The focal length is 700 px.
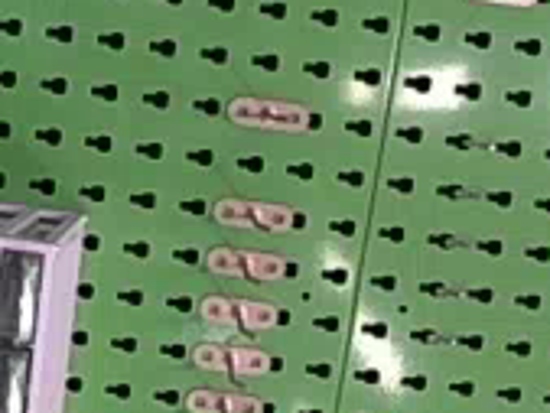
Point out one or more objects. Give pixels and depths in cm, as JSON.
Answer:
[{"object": "perforated green pegboard", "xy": [148, 154], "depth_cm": 69.4}]

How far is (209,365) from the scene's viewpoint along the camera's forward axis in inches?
27.94

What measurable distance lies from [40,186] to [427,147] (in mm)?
383

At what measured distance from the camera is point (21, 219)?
60.3 cm

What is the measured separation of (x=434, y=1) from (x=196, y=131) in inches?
10.08

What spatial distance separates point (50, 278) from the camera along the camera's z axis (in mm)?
529

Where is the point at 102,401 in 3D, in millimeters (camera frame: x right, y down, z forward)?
(-176, 198, 705)

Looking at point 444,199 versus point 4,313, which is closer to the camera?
point 4,313

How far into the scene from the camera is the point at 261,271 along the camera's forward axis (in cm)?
70.1

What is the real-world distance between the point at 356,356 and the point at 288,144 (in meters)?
0.225

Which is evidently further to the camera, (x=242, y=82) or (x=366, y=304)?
(x=366, y=304)

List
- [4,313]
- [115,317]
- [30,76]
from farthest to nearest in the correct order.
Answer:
1. [115,317]
2. [30,76]
3. [4,313]

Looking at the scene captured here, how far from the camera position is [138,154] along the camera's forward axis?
668mm

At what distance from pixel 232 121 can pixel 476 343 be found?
13.29 inches

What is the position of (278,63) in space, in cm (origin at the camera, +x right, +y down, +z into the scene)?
(0.1, -13.7, 67.0)

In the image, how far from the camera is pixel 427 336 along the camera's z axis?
74.2 centimetres

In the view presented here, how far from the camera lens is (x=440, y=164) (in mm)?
703

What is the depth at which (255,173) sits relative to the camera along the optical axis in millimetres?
684
